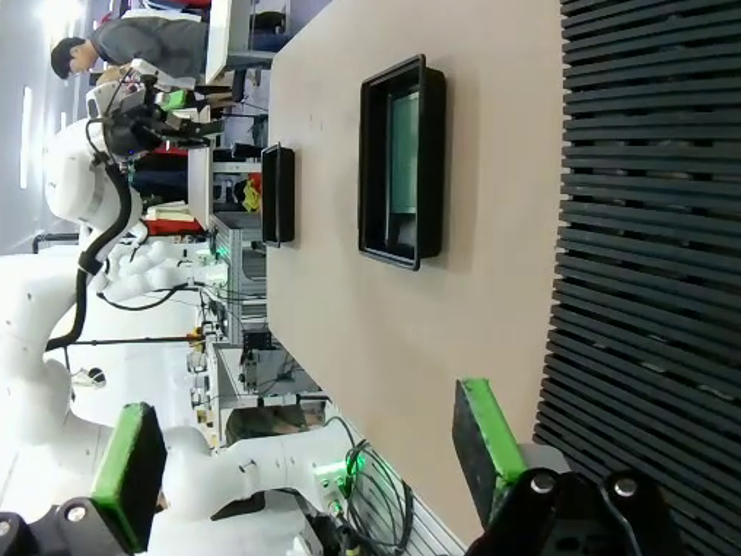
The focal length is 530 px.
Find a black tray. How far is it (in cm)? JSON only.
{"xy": [403, 127], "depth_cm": 52.6}
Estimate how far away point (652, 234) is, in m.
0.234
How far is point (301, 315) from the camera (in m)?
0.899
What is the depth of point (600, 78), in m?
0.255
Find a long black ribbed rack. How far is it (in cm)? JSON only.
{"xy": [671, 375], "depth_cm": 22.1}
